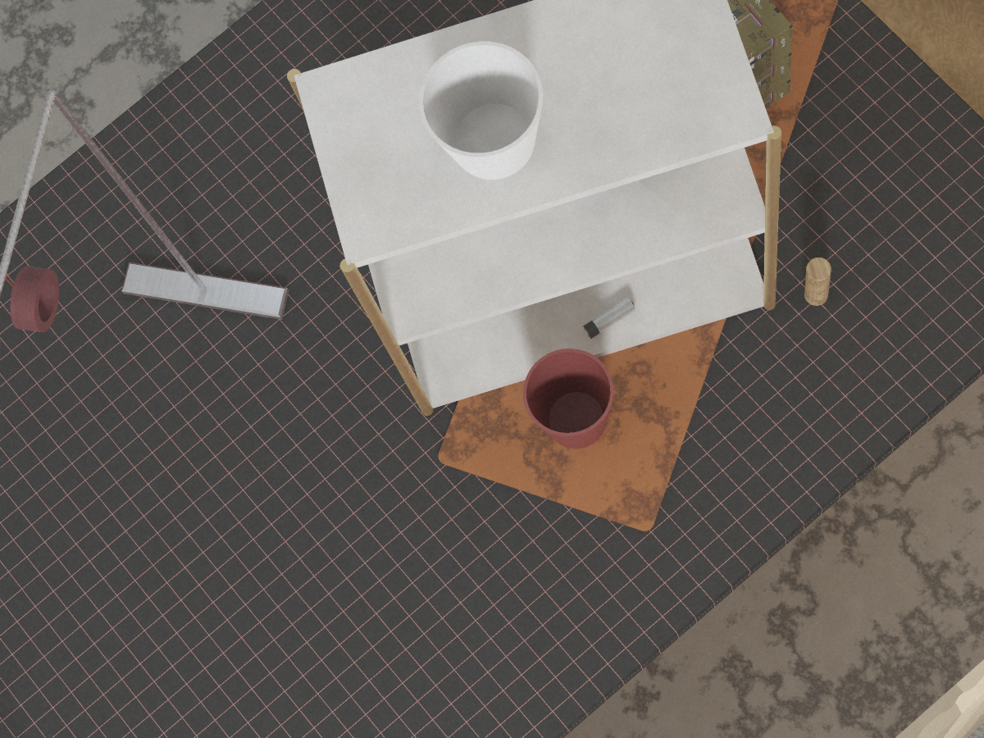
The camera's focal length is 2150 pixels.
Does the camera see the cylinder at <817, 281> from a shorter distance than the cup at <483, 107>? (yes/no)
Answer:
No
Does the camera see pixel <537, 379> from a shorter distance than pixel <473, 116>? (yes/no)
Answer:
No
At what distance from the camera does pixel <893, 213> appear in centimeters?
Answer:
201 centimeters
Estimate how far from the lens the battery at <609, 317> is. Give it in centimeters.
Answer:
198 centimeters
